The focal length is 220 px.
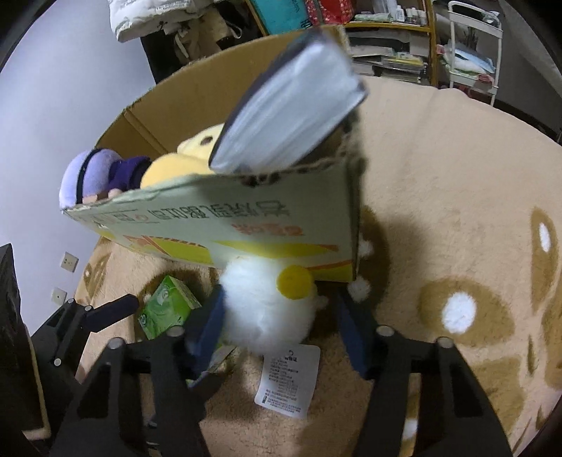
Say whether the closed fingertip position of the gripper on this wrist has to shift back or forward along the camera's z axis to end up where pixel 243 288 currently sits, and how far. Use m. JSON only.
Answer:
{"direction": "back", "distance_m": 0.025}

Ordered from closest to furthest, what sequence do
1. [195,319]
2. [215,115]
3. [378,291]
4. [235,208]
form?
1. [235,208]
2. [195,319]
3. [378,291]
4. [215,115]

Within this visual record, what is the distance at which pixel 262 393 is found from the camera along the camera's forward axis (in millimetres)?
116

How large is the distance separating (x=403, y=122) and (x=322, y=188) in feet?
0.69

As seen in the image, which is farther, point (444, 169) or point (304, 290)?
point (444, 169)

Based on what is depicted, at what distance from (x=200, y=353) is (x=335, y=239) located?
0.212 feet

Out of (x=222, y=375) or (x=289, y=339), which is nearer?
(x=289, y=339)

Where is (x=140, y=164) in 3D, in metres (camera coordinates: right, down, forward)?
(-0.106, -0.052, 0.134)

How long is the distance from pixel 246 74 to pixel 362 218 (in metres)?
0.15

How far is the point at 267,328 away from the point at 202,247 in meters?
0.05

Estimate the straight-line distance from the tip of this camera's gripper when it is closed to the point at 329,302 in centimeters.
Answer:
3.1

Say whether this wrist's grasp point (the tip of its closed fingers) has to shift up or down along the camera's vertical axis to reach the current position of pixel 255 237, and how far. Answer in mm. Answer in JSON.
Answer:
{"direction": "up", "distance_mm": 35}

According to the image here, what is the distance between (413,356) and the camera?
6.2cm

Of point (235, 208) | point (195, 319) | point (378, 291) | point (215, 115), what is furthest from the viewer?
point (215, 115)

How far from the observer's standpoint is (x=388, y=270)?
126mm

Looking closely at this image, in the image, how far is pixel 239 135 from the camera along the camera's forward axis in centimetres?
5.0

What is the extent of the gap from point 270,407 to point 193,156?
150 millimetres

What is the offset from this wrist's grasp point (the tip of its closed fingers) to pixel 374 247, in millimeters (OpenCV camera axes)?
(62, -27, 6)

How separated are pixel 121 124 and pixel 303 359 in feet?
0.96

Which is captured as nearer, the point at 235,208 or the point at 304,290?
the point at 235,208

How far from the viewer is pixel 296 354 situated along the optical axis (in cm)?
12.0

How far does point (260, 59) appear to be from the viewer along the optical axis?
0.13 metres

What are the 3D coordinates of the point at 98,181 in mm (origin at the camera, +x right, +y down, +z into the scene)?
(-136, -38, 116)

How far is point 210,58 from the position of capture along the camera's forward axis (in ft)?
0.43

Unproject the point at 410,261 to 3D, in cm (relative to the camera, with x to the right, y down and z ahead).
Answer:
(8.5, 1.8, 12.3)

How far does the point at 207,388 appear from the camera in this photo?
97mm

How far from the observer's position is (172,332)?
0.237ft
